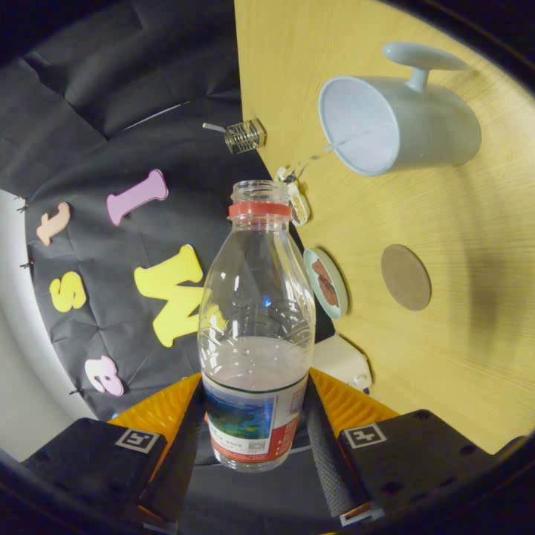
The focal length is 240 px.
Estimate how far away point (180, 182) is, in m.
0.824
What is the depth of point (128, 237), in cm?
86.5
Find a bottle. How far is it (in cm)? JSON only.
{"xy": [258, 310], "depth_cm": 10.2}
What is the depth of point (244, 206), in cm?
10.6
